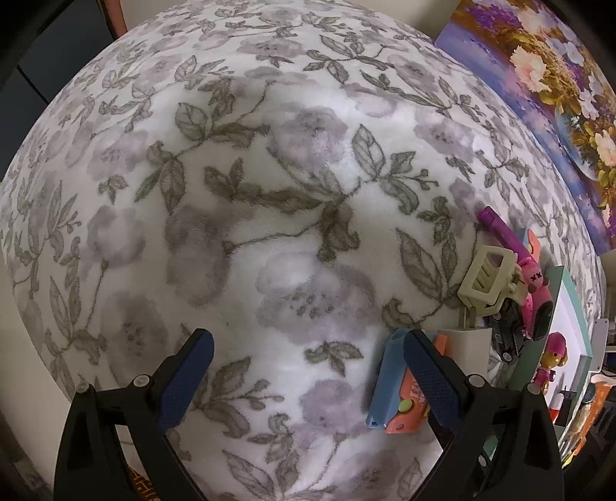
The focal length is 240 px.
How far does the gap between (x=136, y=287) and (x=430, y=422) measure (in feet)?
0.65

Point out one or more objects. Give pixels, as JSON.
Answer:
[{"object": "floral painting", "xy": [558, 96]}]

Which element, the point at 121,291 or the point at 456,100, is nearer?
the point at 121,291

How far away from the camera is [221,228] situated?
139 millimetres

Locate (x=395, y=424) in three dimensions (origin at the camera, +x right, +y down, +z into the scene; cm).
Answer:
(5.5, 9.8, 11.4)

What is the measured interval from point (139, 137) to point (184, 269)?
5.05 inches

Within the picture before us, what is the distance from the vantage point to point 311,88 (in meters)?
0.16

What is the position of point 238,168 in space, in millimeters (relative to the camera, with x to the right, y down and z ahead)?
(-46, -65, 145)

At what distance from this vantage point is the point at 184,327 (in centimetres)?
12.8

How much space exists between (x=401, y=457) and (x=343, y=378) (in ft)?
0.32

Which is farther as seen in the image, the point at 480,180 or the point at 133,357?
the point at 480,180

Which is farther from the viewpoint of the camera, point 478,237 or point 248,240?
point 478,237

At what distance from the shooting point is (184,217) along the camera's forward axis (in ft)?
0.45

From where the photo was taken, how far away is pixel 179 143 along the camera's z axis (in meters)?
0.14

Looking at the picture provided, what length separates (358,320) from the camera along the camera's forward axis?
0.14m

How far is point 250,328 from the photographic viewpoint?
13.3 cm

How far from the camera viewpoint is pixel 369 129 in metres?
0.16

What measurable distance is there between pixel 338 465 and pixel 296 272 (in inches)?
5.64
